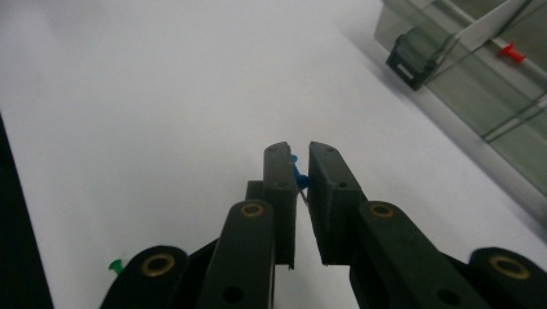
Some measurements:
<question>The surface at 267,296 and the green pushpin at 114,264: distance? (Unit: mm) Roughly is fine. Digits only.</question>
<answer>141</answer>
<question>depth from camera for the green pushpin at 114,264
(Unit: mm) Roughly is fine. Digits only.</question>
<answer>153</answer>
<question>How far into the scene is the surface at 421,169, counting from the camera? (Unit: mm) Roughly is fine. Digits only.</question>
<answer>158</answer>
